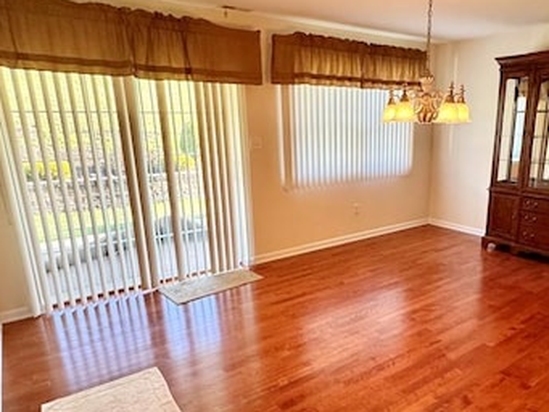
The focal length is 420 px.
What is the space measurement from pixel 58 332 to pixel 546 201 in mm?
4459

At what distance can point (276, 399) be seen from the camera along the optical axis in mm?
2303

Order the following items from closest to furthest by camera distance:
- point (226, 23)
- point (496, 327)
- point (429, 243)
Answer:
point (496, 327), point (226, 23), point (429, 243)

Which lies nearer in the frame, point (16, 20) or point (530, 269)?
point (16, 20)

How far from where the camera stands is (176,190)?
3.98 metres

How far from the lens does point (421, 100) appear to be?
9.30 feet

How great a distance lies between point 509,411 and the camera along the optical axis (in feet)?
6.51

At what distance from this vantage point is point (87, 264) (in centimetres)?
374

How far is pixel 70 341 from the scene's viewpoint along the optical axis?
316 cm

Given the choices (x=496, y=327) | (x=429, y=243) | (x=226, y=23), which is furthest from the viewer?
(x=429, y=243)

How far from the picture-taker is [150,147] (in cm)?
384

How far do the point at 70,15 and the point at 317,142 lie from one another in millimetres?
2425

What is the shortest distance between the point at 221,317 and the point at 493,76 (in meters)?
4.14

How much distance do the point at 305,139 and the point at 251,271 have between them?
4.99ft

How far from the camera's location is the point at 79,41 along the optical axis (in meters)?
3.40

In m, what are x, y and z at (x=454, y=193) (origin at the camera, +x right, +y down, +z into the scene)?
(2.48, -0.16, 5.44)

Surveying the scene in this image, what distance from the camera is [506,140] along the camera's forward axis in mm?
4396

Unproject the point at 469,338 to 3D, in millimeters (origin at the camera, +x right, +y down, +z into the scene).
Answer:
(1370, 933, 2704)

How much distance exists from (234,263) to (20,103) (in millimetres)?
2153

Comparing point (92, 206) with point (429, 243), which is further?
point (429, 243)

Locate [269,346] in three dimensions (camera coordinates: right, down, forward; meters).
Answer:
(-0.01, 0.97, 2.86)

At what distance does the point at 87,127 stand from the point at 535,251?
14.2 ft
